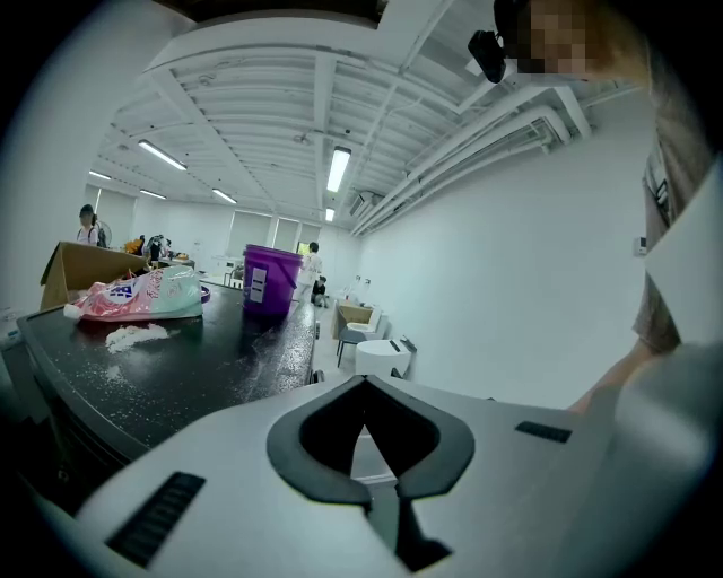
The camera is separated from the surface at (449, 236) by 1.71 metres.
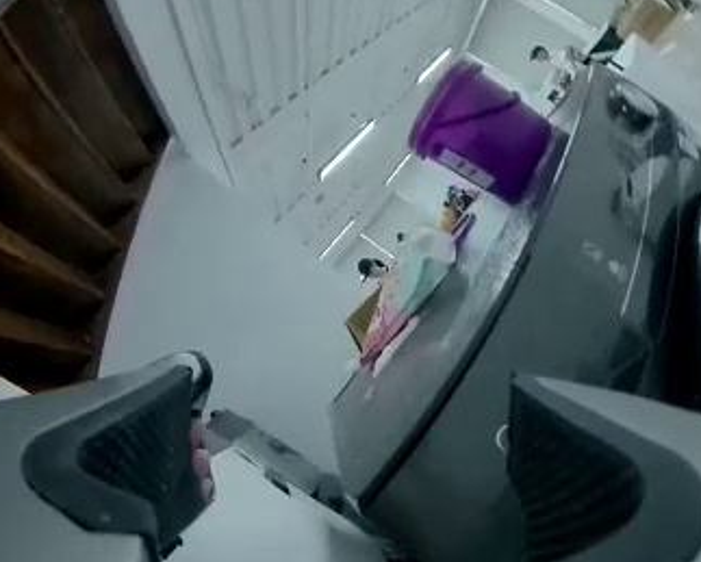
The camera is separated from the surface at (400, 278) by 0.52 metres.
